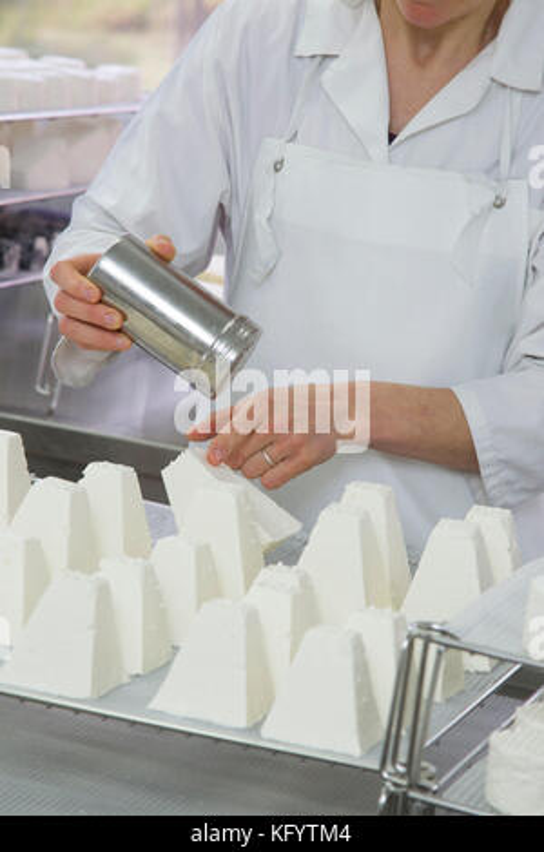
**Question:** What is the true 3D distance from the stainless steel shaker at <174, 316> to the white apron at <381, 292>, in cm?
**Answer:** 29

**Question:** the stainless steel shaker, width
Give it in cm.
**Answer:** 6

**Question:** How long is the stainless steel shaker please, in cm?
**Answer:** 13

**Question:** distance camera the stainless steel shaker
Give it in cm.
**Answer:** 157

